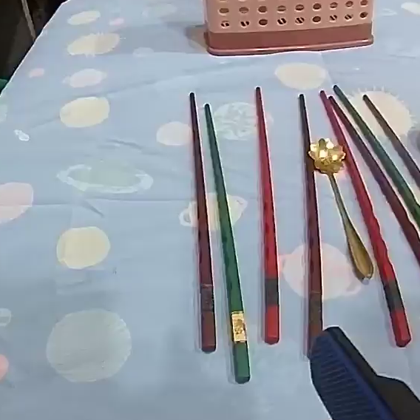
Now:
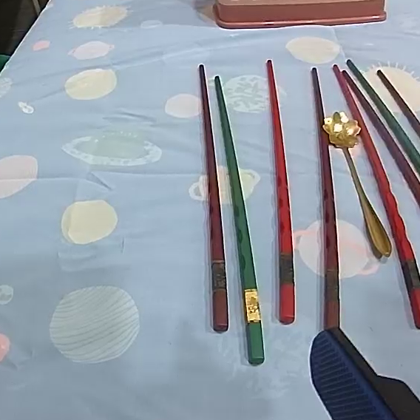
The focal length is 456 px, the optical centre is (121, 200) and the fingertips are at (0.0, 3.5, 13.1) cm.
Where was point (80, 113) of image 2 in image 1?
[75, 141]
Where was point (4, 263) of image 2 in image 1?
[2, 287]
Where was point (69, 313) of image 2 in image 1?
[64, 335]
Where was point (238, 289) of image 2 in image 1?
[225, 311]
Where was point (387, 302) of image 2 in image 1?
[369, 322]
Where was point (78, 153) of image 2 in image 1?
[72, 180]
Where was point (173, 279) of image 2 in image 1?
[163, 302]
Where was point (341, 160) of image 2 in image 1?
[326, 185]
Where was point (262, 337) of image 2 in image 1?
[248, 357]
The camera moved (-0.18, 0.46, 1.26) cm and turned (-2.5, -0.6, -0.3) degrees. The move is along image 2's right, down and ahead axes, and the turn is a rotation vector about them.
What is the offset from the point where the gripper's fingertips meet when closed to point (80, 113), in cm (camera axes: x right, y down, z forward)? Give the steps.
In image 1: (75, 141)
Lens distortion: small
With the camera's turn undone = (75, 141) rotated by (2.5, 0.6, 0.3) degrees = (80, 120)
Shift in y = 120 - 113 = 7 px, too small to triangulate
Depth ≈ 36.1 cm
Right of the camera = (x - centre x) * depth / focal length = (80 - 121) * 36.1 / 456 = -3.2 cm
Down from the camera = (y - centre y) * depth / focal length = (113 - 200) * 36.1 / 456 = -6.9 cm
From the fingertips = (right, down, depth) - fingertips = (-3.2, -6.9, 36.1) - (0.0, 3.5, 13.1) = (-3.2, -10.4, 23.0) cm
Between the fingers? no
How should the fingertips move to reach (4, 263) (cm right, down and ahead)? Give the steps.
In image 1: (2, 287)
Lens distortion: small
With the camera's turn undone = (2, 287) rotated by (2.5, 0.6, 0.3) degrees = (8, 266)
Shift in x = 8 - 4 = 4 px, too small to triangulate
Depth ≈ 27.2 cm
Right of the camera ≈ -7.2 cm
Down from the camera ≈ 3.9 cm
From the fingertips = (right, down, depth) - fingertips = (-7.2, 3.9, 27.2) - (0.0, 3.5, 13.1) = (-7.2, 0.4, 14.1) cm
Between the fingers? no
